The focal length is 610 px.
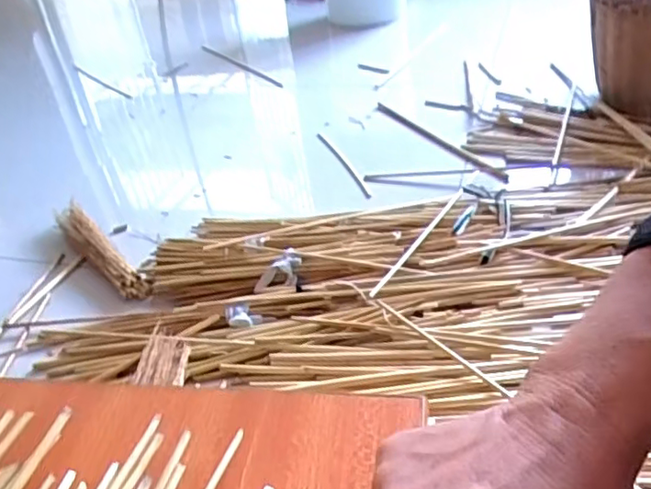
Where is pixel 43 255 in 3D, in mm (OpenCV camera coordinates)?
(-494, 19, 1072)

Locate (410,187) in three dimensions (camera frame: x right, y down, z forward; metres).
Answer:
(0.150, -0.099, 1.075)

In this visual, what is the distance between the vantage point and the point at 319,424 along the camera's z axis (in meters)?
0.418

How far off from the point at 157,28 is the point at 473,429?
2570 mm

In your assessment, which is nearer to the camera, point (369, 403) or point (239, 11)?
point (369, 403)

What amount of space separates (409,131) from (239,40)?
175.5cm

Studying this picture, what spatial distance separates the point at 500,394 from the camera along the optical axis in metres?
0.660

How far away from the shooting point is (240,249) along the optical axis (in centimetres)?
89.8

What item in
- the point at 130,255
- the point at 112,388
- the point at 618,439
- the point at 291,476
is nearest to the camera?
the point at 618,439

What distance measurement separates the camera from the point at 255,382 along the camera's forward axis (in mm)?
738

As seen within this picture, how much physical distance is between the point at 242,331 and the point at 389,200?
438 millimetres

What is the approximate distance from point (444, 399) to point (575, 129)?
65.3 centimetres

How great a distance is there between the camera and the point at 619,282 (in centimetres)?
24.8

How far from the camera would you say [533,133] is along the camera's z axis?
3.696ft

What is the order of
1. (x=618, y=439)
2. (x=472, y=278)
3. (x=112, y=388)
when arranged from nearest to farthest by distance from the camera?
(x=618, y=439) < (x=112, y=388) < (x=472, y=278)

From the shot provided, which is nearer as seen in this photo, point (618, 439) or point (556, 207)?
point (618, 439)

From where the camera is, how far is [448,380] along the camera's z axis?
0.688 meters

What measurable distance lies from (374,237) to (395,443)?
25.79 inches

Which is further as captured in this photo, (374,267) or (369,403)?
(374,267)

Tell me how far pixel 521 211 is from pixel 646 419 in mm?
721

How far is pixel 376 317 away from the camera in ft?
2.532

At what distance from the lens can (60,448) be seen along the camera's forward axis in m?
0.409

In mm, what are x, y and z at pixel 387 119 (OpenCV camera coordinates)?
(127, -255, 1246)
